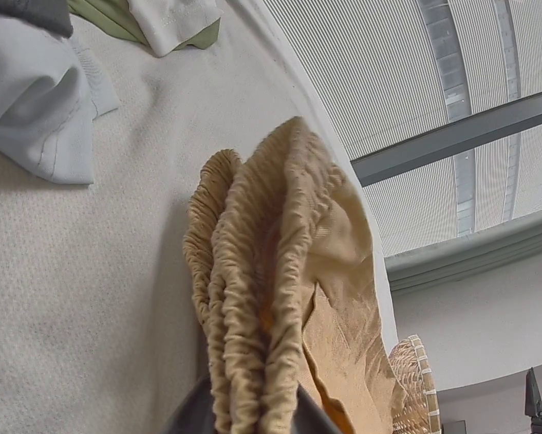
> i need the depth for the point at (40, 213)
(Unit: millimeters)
66
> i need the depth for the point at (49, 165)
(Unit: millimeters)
66
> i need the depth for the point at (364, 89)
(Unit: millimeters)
1133
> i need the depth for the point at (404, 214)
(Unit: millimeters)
1519
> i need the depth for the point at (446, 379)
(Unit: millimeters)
1423
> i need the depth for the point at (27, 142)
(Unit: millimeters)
55
